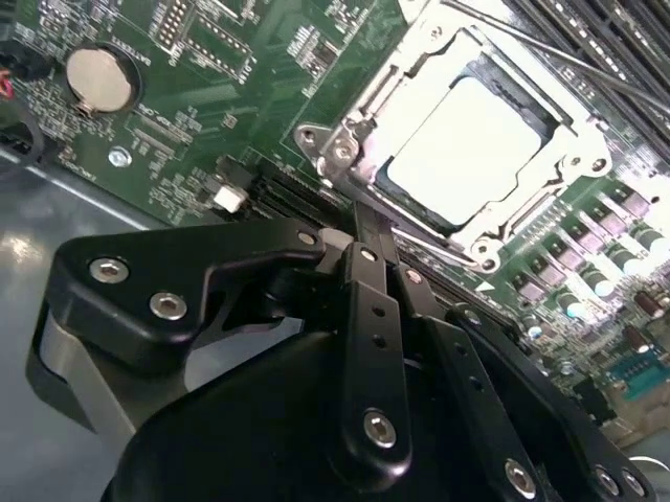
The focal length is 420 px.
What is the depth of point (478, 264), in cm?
17.8
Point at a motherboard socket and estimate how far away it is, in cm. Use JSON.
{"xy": [340, 141], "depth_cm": 14.5}
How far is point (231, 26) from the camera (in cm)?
13.1
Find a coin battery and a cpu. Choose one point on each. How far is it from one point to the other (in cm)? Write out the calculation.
Coin battery: at (99, 78), depth ≈ 13.3 cm
Cpu: at (466, 146), depth ≈ 14.4 cm
Gap across the image ≈ 12.4 cm
Depth gap = 14.4 - 13.3 = 1.1 cm
Distance = √(gap across the image² + depth gap²) = √(12.4² + 1.1²) = 12.4 cm
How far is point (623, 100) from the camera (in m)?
0.14
